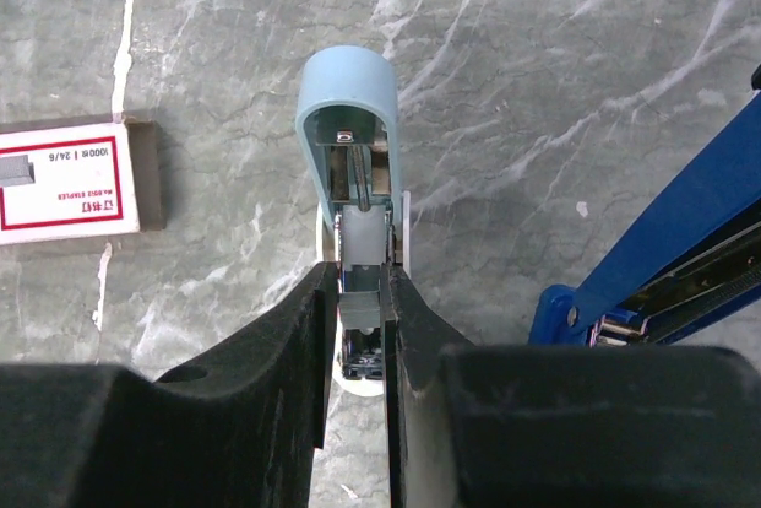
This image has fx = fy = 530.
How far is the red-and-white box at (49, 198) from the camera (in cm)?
17.2
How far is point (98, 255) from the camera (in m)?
0.187
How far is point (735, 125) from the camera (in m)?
0.095
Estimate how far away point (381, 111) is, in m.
0.111
